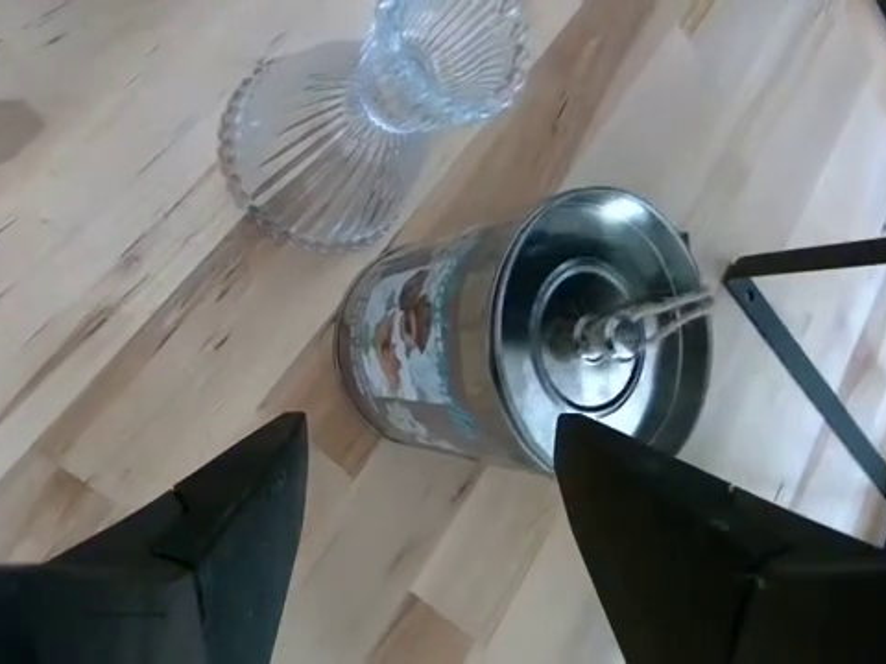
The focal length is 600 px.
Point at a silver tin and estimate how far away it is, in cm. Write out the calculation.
Location: (462, 380)
Endpoints: (506, 226), (542, 471)
Size in the image = √((542 − 506)² + (471 − 226)²) = 248 px
Actual size ≈ 5.7 cm
Distance = focal length × actual size ÷ size in the image = 600 × 5.7 ÷ 248 = 13.8 cm
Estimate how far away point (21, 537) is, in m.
0.167
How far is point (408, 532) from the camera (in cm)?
22.2
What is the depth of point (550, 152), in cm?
26.1
